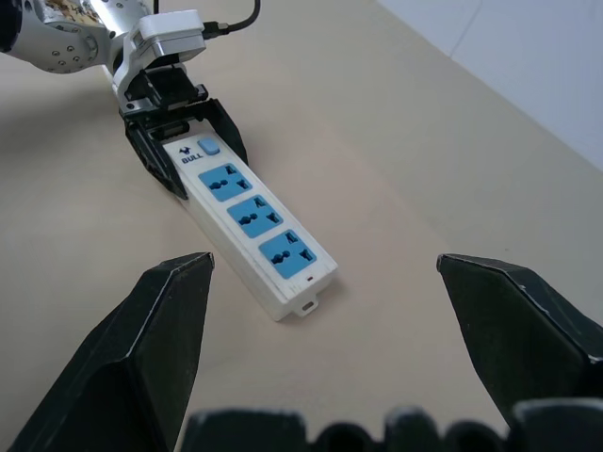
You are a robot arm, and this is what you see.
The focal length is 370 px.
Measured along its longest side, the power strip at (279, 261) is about 7.3 inches.
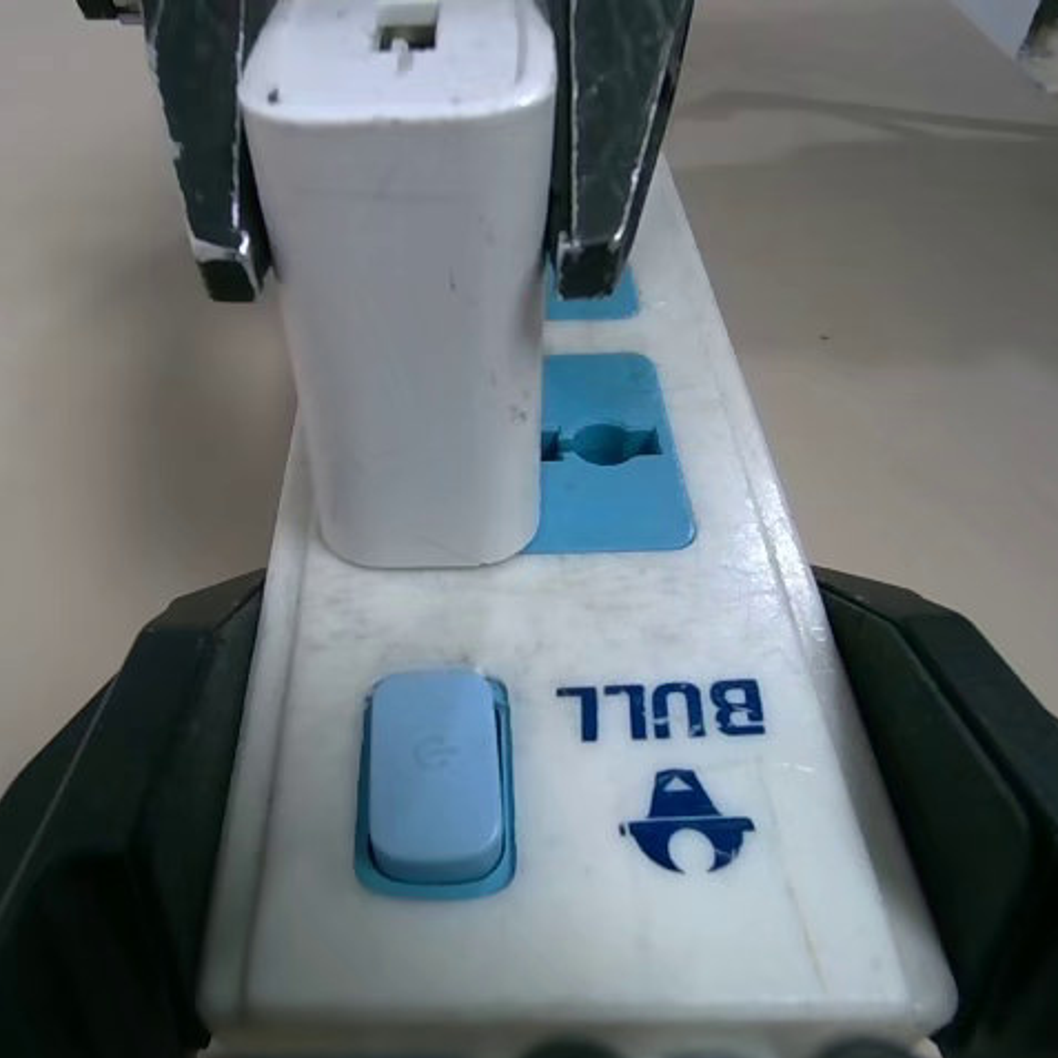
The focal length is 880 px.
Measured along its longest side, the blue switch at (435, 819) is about 0.7 inches.
